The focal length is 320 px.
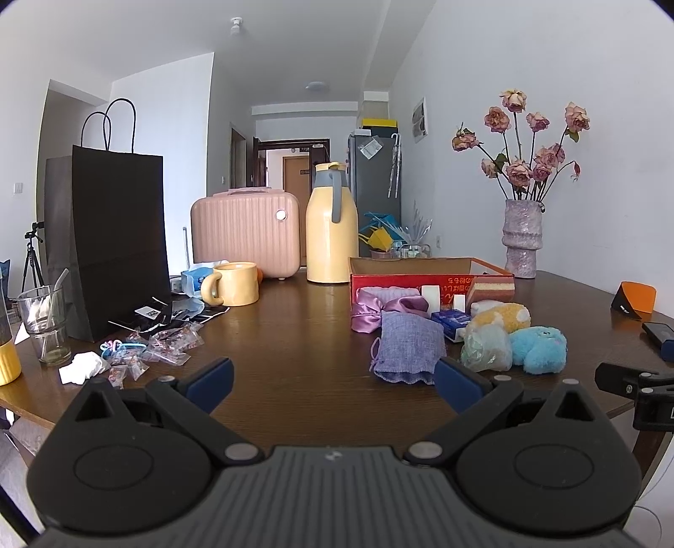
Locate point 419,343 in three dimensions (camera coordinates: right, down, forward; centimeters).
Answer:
(10.1, 7.5, 36.6)

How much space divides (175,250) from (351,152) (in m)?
2.146

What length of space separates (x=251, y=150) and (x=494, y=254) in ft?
13.035

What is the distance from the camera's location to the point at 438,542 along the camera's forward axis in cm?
3.3

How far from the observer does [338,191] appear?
73.1cm

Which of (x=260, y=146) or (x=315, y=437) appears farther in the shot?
(x=260, y=146)

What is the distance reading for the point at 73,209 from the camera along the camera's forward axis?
1.172ft

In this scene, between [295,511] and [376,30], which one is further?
[376,30]

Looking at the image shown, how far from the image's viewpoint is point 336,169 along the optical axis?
0.778 metres

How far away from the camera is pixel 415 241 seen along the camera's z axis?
2.759 m

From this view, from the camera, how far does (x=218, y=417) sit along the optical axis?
27.1 cm

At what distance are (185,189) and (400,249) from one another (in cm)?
215.4

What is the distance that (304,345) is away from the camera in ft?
1.449

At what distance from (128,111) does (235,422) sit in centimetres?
377.5

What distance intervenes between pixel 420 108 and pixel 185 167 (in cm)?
229.2

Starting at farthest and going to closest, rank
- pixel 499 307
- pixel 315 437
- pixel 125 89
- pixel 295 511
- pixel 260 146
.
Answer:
pixel 260 146
pixel 125 89
pixel 499 307
pixel 315 437
pixel 295 511

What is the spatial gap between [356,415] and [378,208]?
3.287 meters

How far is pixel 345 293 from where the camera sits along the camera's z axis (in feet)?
2.353

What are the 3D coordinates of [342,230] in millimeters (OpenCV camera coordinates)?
(17, -128, 788)

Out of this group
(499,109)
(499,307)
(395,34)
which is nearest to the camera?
(499,307)

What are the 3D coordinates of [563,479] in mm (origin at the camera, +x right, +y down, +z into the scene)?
(43, 38, 39)

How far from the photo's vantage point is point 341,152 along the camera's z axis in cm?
481.1

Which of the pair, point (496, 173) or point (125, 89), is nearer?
point (496, 173)
